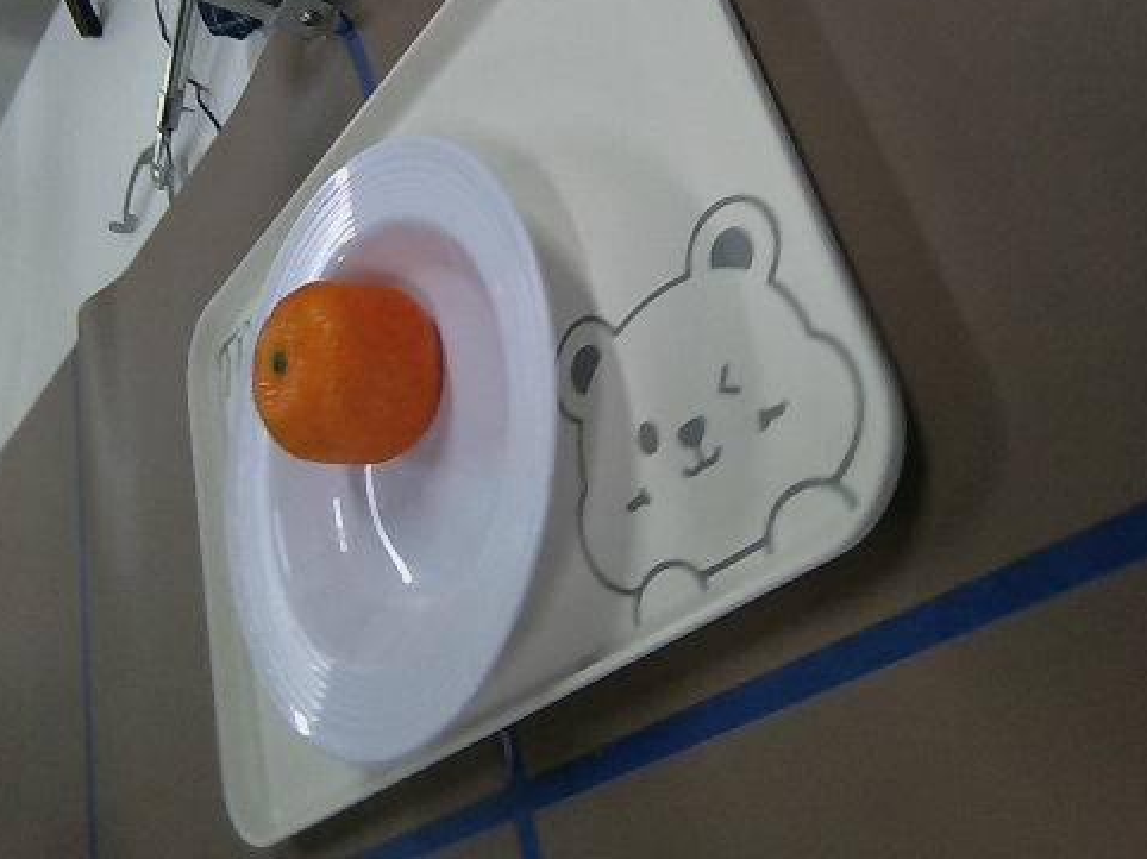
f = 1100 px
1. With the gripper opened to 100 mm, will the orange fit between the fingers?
Yes
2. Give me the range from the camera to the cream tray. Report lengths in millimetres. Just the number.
370
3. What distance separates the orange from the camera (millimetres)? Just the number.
397
